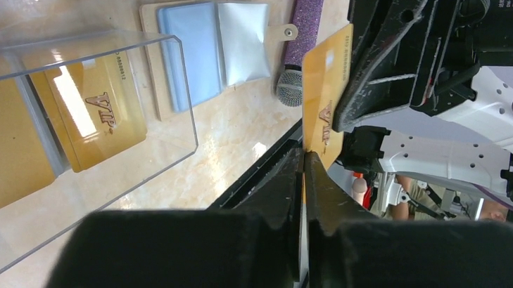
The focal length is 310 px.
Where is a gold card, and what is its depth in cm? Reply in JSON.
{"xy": [85, 89], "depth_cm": 20.8}
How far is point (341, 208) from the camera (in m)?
0.079
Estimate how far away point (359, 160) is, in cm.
55.9
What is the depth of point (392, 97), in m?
0.221
